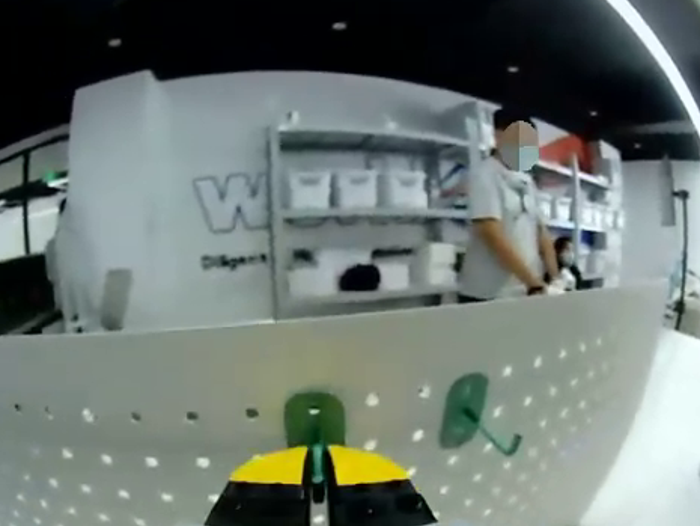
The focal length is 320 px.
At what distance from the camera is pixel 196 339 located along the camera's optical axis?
0.343ft

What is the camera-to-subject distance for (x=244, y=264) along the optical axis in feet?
8.148

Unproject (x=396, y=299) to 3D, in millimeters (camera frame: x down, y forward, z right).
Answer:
(285, 2556, 378)

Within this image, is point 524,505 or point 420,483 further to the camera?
point 524,505

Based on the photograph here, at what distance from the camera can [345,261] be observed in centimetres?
242.8

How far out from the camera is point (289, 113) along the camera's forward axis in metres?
1.907

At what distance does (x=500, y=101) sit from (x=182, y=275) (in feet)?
11.963

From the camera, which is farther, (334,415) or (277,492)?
(334,415)

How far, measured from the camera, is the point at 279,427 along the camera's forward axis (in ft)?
0.384

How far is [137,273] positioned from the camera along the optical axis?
205.8 cm

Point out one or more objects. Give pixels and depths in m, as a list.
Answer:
- person (503,216): 1.342 m
- green hook (313,424): 0.116 m
- white perforated mounting plate (127,457): 0.099 m

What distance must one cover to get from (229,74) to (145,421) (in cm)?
287.4

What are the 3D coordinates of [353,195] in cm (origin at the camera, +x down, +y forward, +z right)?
(-44.4, 207.2, 2.5)

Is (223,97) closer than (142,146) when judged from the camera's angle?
No

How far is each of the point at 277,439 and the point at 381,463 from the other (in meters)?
0.056

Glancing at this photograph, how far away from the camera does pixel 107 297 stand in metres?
1.610

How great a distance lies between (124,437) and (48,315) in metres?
2.690

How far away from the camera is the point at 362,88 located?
2.585m
